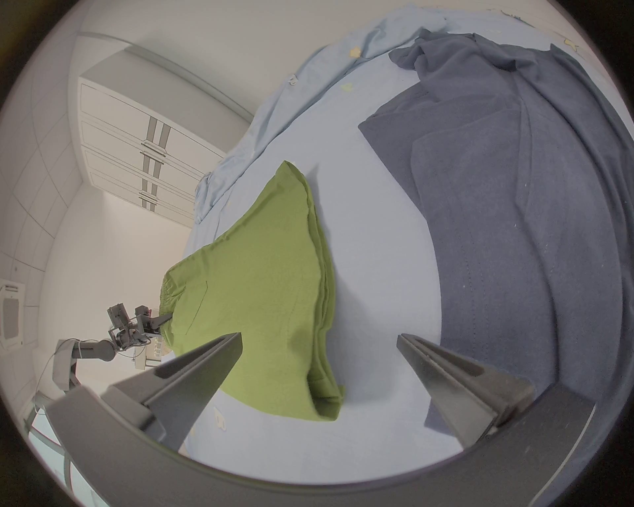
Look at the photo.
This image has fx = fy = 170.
Less than 27 cm from the camera: is that where the surface at (x=379, y=256) is? (Y/N)
Y
Less than 20 cm from the camera: is that where the surface at (x=352, y=245) is? (Y/N)
Y
Less than 30 cm from the camera: is that where the surface at (x=358, y=137) is? (Y/N)
Y
Less than 20 cm from the camera: is that where the surface at (x=419, y=291) is? (Y/N)
Y
Less than 23 cm from the camera: is that where the surface at (x=371, y=168) is? (Y/N)
Y
